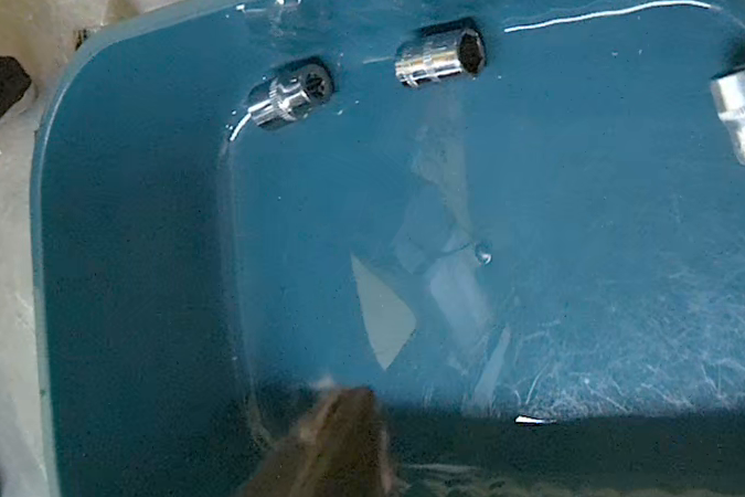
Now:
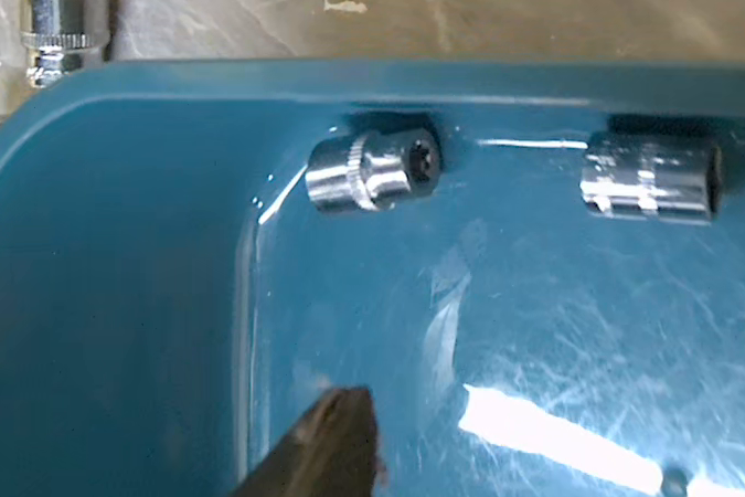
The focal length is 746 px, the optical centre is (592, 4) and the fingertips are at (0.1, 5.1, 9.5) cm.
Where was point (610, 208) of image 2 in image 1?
[415, 82]
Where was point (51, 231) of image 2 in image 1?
[96, 155]
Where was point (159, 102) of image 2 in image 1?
[149, 35]
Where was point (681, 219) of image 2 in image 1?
[455, 79]
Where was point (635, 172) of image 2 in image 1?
[422, 55]
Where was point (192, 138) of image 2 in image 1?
[176, 79]
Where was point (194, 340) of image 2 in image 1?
[196, 233]
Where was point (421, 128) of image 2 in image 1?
[313, 64]
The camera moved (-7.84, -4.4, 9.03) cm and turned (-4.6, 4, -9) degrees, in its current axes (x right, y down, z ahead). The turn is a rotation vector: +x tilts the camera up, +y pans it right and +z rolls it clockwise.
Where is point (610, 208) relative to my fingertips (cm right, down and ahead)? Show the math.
Match in image 1: (415, 82)
Lens distortion: small
With the camera's turn undone = (415, 82) rotated by (4.6, -4, 9) degrees = (354, -10)
Parallax in x = 354 - 610 = -256 px
Pixels from centre = 354 - 592 = -238 px
Depth = (focal length × move right - pixels from centre × move ahead) / parallax = (746 × (-7.84) - (-238) × 9.03) / (-256) = (-5848.64 - (-2149.14)) / (-256) = -3699.5 / (-256) = 14.5 cm
Right of the camera ≈ 0.4 cm
Down from the camera ≈ 3.7 cm
From the fingertips = (right, down, depth) - fingertips = (0.4, 3.7, 14.5) - (0.1, 5.1, 9.5) = (0.3, -1.4, 5.0) cm
If I closed now, would that point be between the fingertips? no
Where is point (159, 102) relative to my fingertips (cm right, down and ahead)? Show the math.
Match in image 1: (149, 35)
Lens distortion: small
With the camera's turn undone = (149, 35) rotated by (4.6, -4, 9) degrees = (79, -102)
Parallax in y = -102 - 102 = -204 px
Pixels from centre = -102 - 4 = -106 px
Depth = (focal length × move down - pixels from centre × move ahead) / parallax = (746 × (-4.4) - (-106) × 9.03) / (-204) = (-3282.4 - (-957.18)) / (-204) = -2325.22 / (-204) = 11.4 cm
Right of the camera = (x - centre x) × depth / focal length = (159 - 592) × 11.4 / 746 = -6.6 cm
Down from the camera = (y - centre y) × depth / focal length = (102 - 4) × 11.4 / 746 = 1.5 cm
From the fingertips = (right, down, depth) - fingertips = (-6.6, 1.5, 11.4) - (0.1, 5.1, 9.5) = (-6.7, -3.6, 1.9) cm
If I closed now, would that point be between the fingertips? no
